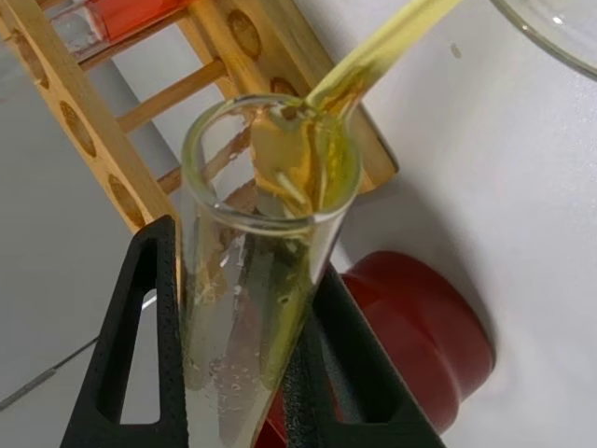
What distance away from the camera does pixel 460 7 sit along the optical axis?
171mm

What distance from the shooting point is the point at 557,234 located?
0.623 ft

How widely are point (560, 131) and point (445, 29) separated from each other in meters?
0.040

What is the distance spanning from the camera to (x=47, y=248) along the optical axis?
0.383 metres

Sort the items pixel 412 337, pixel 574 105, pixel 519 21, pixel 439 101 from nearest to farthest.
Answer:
pixel 519 21
pixel 574 105
pixel 439 101
pixel 412 337

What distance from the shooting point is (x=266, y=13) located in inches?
8.45

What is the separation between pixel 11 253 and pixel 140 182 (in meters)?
0.234

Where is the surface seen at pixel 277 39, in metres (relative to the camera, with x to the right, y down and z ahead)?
(-0.008, -0.064, 0.216)

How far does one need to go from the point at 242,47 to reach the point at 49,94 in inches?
3.03

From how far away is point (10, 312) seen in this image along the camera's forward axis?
0.371 meters

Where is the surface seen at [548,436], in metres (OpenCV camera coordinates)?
(0.096, 0.083, 0.254)

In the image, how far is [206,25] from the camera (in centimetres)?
24.6

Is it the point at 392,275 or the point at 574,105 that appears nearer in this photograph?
the point at 574,105

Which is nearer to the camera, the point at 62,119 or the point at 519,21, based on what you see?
the point at 519,21

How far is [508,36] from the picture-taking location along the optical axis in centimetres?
16.4

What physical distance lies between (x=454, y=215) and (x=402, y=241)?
3.8 cm

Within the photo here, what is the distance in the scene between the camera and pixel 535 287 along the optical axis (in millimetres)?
210

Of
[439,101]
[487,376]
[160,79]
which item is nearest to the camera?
[439,101]

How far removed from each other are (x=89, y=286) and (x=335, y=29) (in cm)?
26.0

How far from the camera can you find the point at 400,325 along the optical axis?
0.231 m

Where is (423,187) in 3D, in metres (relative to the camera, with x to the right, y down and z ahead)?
(0.042, -0.012, 0.224)

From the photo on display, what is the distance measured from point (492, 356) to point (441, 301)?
0.107 ft

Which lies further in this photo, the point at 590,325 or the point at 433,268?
the point at 433,268
